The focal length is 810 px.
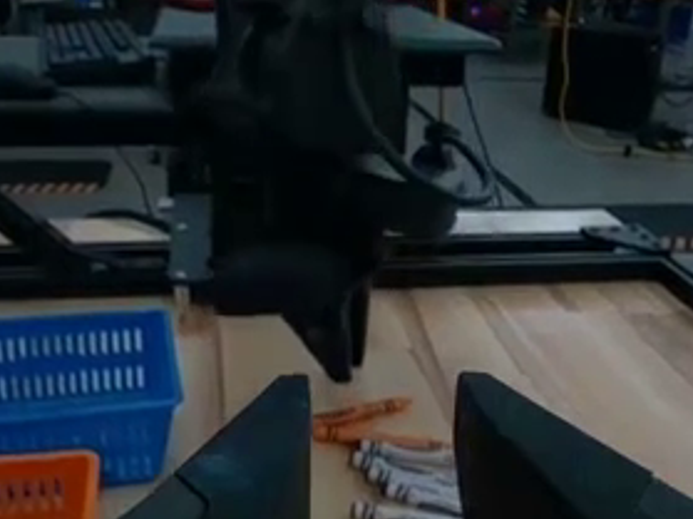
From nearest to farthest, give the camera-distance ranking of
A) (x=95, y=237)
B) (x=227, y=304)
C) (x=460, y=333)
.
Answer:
(x=227, y=304) → (x=460, y=333) → (x=95, y=237)

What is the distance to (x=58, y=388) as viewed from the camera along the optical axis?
19.58 inches

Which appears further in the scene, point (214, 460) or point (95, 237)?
point (95, 237)

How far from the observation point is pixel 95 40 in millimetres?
1210

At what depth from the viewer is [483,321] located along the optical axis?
643 millimetres

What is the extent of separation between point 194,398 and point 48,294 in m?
0.191

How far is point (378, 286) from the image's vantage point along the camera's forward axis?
0.689 meters

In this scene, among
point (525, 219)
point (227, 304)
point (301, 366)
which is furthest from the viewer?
point (525, 219)

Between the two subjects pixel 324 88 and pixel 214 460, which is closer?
pixel 214 460

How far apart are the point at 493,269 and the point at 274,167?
1.026 ft

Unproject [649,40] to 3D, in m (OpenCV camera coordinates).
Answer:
(1.535, -1.112, 4.208)

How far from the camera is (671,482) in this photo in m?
0.468

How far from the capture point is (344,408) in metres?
0.516

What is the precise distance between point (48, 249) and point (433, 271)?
31.9cm

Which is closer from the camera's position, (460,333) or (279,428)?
(279,428)

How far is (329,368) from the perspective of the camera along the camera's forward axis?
49.6 cm

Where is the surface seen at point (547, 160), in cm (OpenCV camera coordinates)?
(93.9, -46.6, 386.9)

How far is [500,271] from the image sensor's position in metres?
0.711

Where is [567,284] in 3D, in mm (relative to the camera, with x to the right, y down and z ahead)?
(192, 22, 718)

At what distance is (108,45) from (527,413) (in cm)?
118.7

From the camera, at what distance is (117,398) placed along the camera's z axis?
1.635 ft

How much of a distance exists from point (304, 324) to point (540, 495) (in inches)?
15.90

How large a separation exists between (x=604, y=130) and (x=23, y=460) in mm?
4445
